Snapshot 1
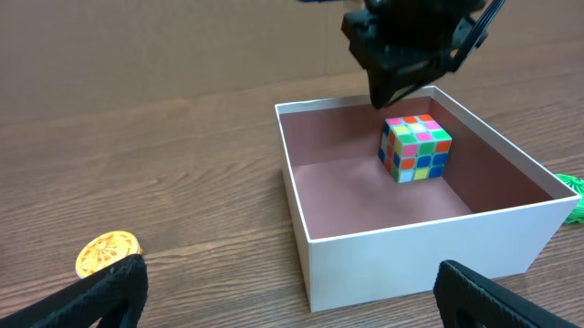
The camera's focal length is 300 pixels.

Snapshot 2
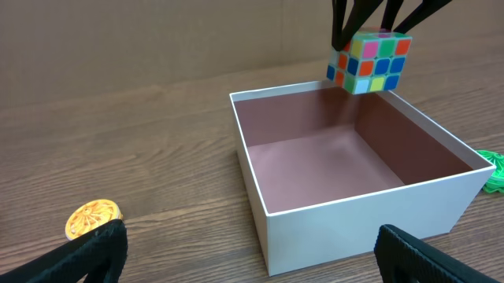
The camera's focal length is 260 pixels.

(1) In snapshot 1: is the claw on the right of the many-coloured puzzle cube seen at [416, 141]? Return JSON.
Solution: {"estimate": false}
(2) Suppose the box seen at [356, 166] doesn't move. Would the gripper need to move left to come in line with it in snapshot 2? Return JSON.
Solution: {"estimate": false}
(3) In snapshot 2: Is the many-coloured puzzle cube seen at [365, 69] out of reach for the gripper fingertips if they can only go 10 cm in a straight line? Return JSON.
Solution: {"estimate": true}
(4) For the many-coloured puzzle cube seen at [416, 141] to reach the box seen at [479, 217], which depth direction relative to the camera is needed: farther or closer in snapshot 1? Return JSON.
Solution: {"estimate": "closer"}
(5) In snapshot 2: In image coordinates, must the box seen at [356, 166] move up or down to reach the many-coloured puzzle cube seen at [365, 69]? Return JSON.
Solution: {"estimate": "up"}
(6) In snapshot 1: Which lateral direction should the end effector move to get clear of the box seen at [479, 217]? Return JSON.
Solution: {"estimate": "left"}
